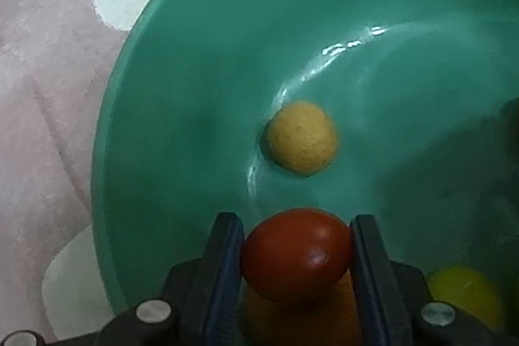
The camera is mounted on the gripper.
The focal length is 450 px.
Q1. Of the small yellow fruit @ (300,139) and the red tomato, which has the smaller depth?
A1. the red tomato

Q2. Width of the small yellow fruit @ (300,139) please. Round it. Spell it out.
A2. three centimetres

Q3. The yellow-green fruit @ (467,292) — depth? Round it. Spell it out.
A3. thirteen centimetres

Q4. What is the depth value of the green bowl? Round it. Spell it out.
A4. fourteen centimetres

